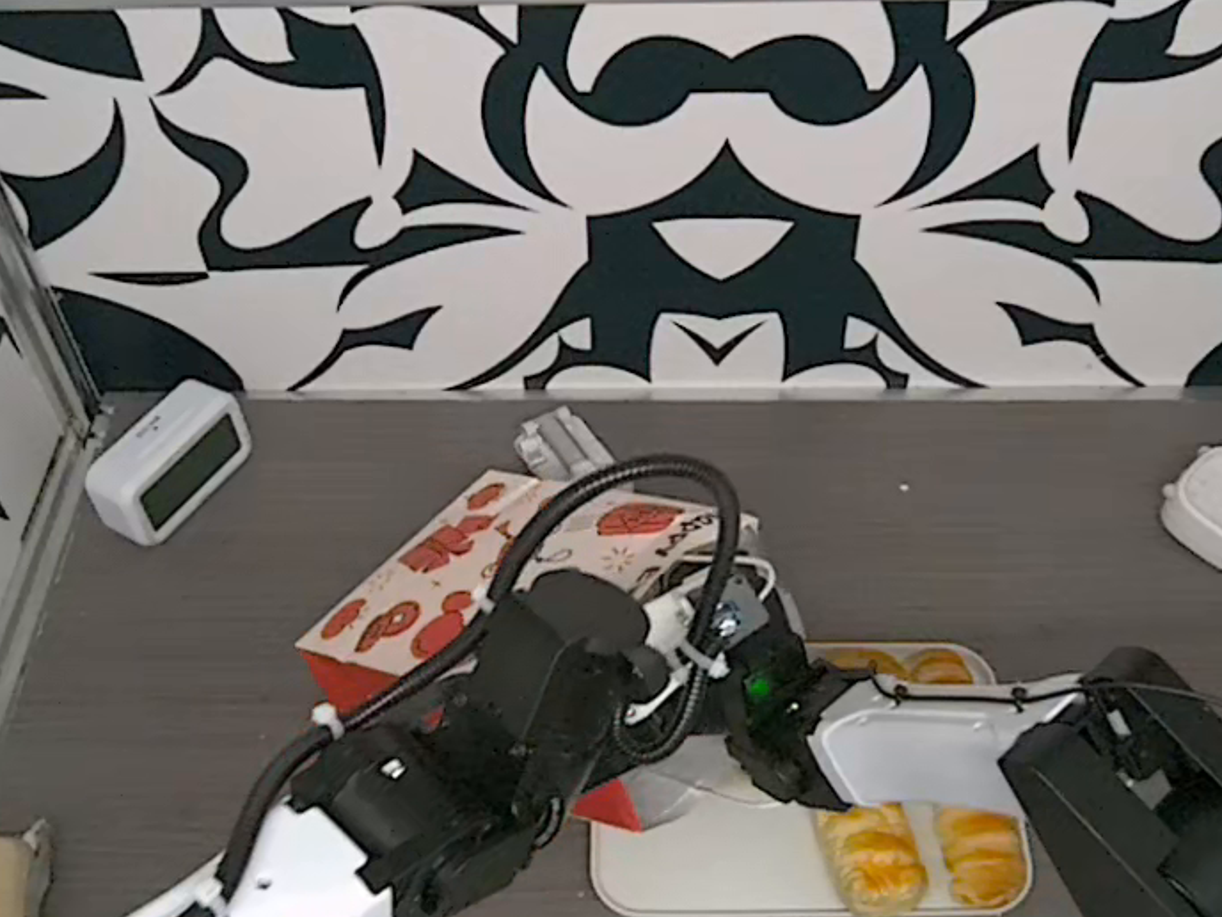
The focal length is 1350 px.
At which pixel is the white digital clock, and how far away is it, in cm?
(171, 455), 108.9 cm
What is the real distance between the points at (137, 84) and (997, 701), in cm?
80.6
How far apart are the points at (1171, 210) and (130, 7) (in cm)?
84.6
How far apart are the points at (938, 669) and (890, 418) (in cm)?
32.6
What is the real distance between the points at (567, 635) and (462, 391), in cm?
74.2
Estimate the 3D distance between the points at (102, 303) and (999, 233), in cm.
79.7
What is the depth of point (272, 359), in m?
1.24
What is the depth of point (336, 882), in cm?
51.4
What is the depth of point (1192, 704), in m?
0.60
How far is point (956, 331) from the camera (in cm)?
123.3
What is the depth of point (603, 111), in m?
1.06
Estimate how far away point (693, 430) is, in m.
1.23
